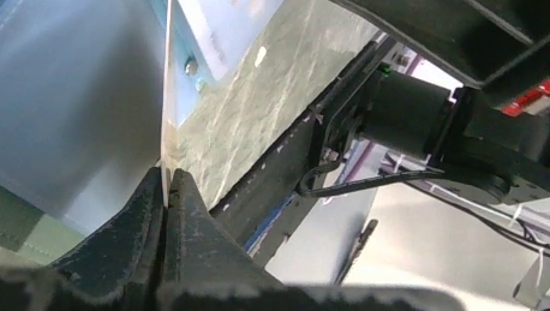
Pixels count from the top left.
**Question:** Is point (247, 93) less than 54cm away from where the picture was taken?
[1] Yes
[2] No
**Answer:** 1

**Question:** Point (3, 172) or point (423, 235), which one's closer?
[1] point (423, 235)
[2] point (3, 172)
**Answer:** 2

**Question:** Tell me the distance between point (423, 235) and point (247, 93).
[1] 136.8cm
[2] 93.8cm
[3] 199.6cm
**Answer:** 2

**Question:** What distance is there between point (28, 186) and point (120, 64)?
[1] 4.0cm
[2] 6.1cm
**Answer:** 1

**Question:** Given point (120, 64) and point (399, 271), return the one closer to the camera.
[1] point (120, 64)
[2] point (399, 271)
**Answer:** 1

**Question:** Say which is more distant from the camera: point (28, 186) or point (304, 102).
[1] point (28, 186)
[2] point (304, 102)
**Answer:** 2

**Question:** Estimate the real-world distance between point (399, 271) and point (3, 172).
[1] 113.8cm
[2] 215.7cm
**Answer:** 1

